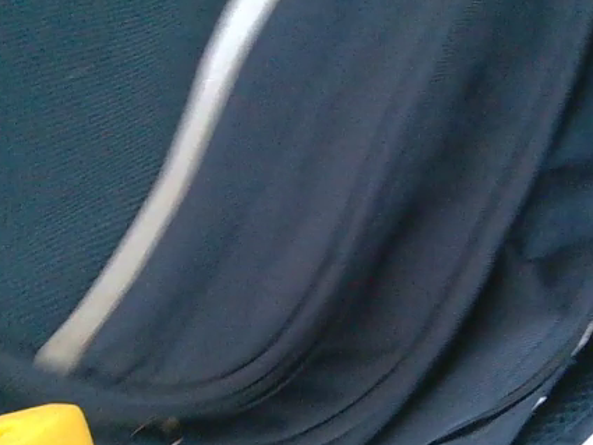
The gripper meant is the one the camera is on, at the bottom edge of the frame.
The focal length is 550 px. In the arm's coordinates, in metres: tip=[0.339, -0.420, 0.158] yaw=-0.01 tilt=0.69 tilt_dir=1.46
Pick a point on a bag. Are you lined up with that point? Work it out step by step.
Bag: at (341, 258)
Spot straight below the gripper: (345, 417)
Offset right in the picture ≈ -0.002 m
Offset up in the picture ≈ 0.040 m
Picture right, in the arm's axes = (cos(yaw), sin(yaw)) = (cos(-0.01), sin(-0.01)) = (1.000, -0.010)
Picture up, in the arm's axes = (-sin(yaw), cos(yaw)) = (0.010, 1.000)
Move = offset right * picture right + offset up * picture up = -0.002 * (1.000, -0.010) + 0.040 * (0.010, 1.000) = (-0.002, 0.040) m
New position = tip + move = (0.339, -0.420) + (-0.002, 0.040) = (0.337, -0.380) m
Length of the move = sqrt((-0.002)^2 + 0.040^2) = 0.040 m
Lined up (within 0.02 m)? 0.040 >= 0.02, so no
